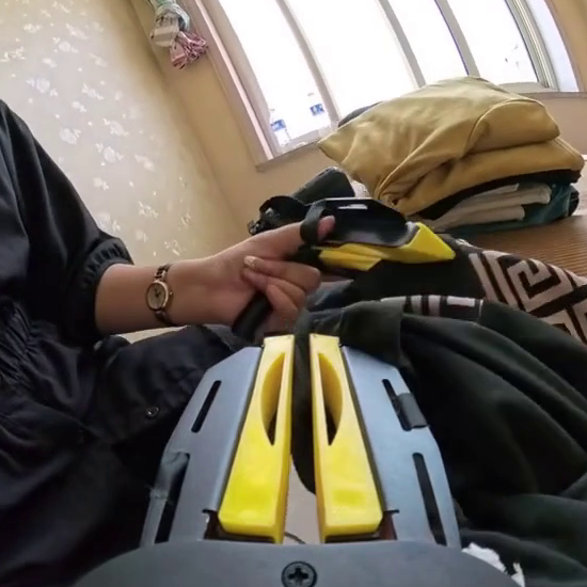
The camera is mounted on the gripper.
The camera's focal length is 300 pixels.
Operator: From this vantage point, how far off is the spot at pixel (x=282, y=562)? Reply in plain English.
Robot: It's 3.9 cm away.
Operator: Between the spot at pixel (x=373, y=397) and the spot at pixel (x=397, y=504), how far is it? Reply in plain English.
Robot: ~3.4 cm
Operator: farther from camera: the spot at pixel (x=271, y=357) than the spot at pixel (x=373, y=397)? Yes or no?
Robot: Yes.
